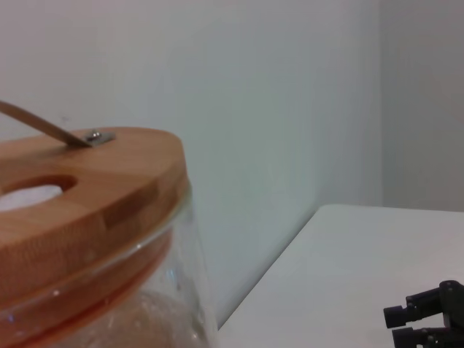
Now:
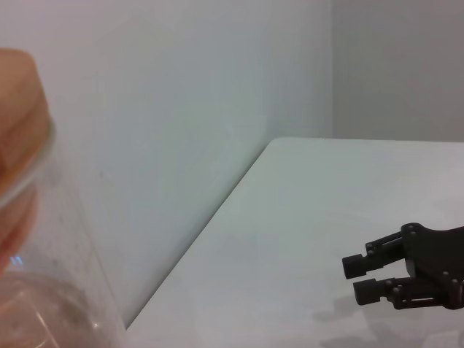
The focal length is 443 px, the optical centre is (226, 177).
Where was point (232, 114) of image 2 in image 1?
[284, 179]
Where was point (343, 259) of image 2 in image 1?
[385, 309]
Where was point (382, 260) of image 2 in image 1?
[421, 313]
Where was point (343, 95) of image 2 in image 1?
[391, 167]
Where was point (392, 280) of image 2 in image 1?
[428, 329]
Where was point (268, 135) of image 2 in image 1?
[316, 200]
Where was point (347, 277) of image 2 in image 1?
[388, 326]
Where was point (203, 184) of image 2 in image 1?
[255, 241]
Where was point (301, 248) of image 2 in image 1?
[347, 305]
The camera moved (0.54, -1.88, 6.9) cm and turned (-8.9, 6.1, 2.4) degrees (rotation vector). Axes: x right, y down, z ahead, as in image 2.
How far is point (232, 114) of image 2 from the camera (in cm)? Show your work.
Match in image 1: (284, 179)
Lens distortion: small
Without the rotation = (284, 179) rotated by (8.9, -6.1, -2.4) degrees = (235, 108)
Shift in y = 108 − 114 = -6 px, too small to triangulate
Depth ≈ 63.8 cm
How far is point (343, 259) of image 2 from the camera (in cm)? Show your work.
Match in image 1: (385, 309)
Lens distortion: small
Without the rotation = (385, 309) rotated by (8.9, -6.1, -2.4) degrees = (333, 229)
Shift in y = 229 − 259 = -30 px
Pixels from centre = 229 − 177 = 52 px
Depth = (focal length × move down − pixels from centre × move ahead) / shift = (443 × (-1.88) − 52 × 6.9) / (-30) = (-832.84 − 358.8) / (-30) = -1191.64 / (-30) = 39.7 cm
